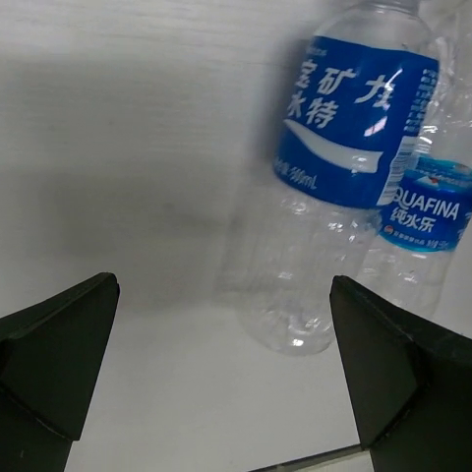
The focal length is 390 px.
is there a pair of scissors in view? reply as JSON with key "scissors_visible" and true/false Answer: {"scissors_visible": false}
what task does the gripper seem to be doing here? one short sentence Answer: It seems to be reaching in to pick up an item from the white surface.
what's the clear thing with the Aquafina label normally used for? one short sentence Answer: It's normally used to hold drinking water.
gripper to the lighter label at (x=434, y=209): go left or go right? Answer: right
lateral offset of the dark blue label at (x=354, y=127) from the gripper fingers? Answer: 5.5cm to the right
